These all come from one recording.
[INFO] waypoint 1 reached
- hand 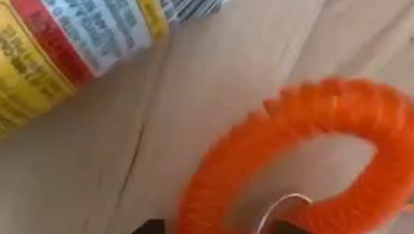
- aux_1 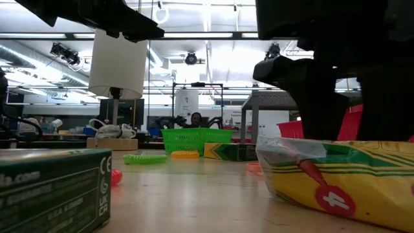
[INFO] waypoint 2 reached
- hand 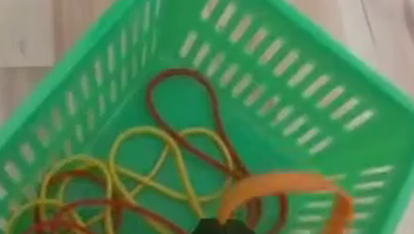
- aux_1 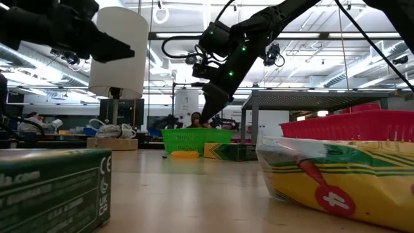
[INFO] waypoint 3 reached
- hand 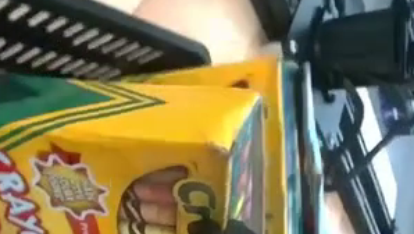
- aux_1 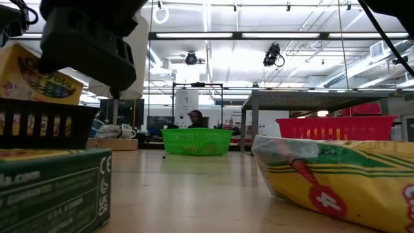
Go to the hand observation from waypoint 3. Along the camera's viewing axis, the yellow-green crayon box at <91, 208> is 114 mm out.
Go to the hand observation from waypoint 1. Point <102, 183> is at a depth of 103 mm.
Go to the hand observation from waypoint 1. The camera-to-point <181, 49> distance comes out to 103 mm.
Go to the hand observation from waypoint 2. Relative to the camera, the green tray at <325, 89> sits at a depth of 172 mm.
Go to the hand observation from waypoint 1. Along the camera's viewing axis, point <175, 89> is 104 mm out.
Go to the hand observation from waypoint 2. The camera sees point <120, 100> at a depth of 185 mm.
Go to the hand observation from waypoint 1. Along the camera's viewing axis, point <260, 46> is 107 mm out.
